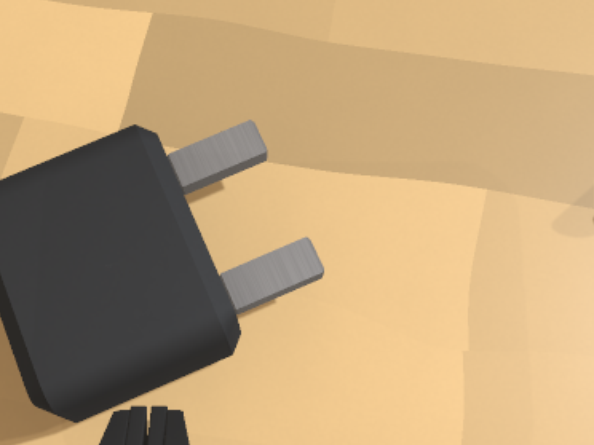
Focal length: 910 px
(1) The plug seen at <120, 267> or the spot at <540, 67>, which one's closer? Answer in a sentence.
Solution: Depth-wise, of the spot at <540, 67> and the plug seen at <120, 267>, the nearer is the plug seen at <120, 267>.
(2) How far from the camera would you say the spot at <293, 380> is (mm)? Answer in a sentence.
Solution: From the lens, the spot at <293, 380> is about 149 mm away.
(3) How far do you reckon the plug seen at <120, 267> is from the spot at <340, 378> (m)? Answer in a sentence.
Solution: The estimated distance from the spot at <340, 378> to the plug seen at <120, 267> is 0.042 m.
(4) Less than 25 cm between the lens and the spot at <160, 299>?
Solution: Yep
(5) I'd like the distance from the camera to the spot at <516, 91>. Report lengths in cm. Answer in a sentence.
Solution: Measured from the camera, the spot at <516, 91> is 16.5 cm away.
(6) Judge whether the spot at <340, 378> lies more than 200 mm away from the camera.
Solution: Nope
